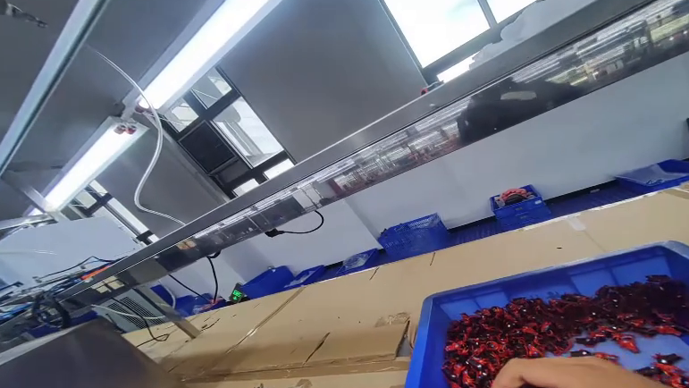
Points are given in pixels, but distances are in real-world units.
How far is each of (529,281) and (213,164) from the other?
14.264 ft

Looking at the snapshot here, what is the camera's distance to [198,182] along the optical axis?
14.865 ft

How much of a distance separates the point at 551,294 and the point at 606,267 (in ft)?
0.357

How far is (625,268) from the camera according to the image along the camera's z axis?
368mm

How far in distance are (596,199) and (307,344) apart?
3.465m

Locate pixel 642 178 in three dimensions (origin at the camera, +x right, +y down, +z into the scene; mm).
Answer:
(3018, -244, 2498)

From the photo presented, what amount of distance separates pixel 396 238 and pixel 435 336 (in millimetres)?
2670

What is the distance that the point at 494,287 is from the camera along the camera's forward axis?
455 millimetres

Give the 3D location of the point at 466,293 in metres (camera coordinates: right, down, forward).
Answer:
(0.241, 0.257, 0.486)

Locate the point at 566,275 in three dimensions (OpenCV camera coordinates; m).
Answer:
(0.381, 0.179, 0.402)

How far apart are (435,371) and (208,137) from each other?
4055 mm

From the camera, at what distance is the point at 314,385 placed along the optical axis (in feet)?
1.820

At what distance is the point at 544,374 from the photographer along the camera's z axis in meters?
0.147

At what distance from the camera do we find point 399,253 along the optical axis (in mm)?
2844

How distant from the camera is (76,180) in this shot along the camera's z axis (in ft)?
4.755

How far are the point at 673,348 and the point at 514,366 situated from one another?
0.339 metres

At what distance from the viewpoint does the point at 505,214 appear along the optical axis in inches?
90.63

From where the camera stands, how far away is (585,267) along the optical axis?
387mm
